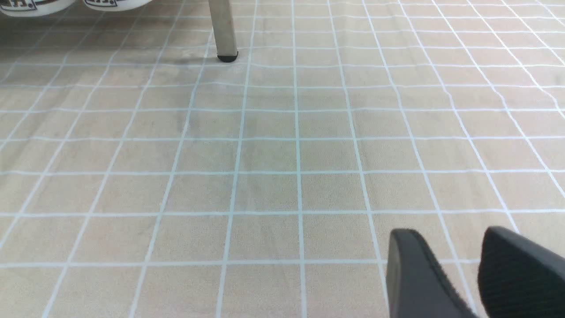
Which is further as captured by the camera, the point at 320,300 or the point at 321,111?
the point at 321,111

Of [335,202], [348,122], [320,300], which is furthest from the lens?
[348,122]

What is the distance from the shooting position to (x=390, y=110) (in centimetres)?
36.7

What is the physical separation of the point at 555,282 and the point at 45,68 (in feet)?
1.592

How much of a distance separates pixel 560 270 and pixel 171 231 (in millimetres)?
228

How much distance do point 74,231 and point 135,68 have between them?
0.709 feet

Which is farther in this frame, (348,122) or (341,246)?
(348,122)

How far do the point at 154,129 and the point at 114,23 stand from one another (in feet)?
0.797

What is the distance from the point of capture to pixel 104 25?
0.510 meters

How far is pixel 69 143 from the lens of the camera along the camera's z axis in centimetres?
34.0

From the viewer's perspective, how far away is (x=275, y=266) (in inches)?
9.87

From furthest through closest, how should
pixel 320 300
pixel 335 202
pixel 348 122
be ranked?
pixel 348 122 → pixel 335 202 → pixel 320 300

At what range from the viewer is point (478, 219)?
0.904 feet

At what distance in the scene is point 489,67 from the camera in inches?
16.31

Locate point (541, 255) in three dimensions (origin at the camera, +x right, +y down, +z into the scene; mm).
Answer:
(63, 23, 98)

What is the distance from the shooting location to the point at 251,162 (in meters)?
0.318

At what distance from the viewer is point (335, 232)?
26.9cm

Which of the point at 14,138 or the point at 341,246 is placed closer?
the point at 341,246

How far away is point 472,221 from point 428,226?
1.24 inches

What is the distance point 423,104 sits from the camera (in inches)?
14.62

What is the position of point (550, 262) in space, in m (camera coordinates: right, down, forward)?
(0.063, 0.024, 0.095)

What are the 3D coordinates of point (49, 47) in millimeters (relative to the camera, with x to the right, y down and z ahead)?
(-274, -133, 470)

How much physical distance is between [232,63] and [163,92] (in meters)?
0.083
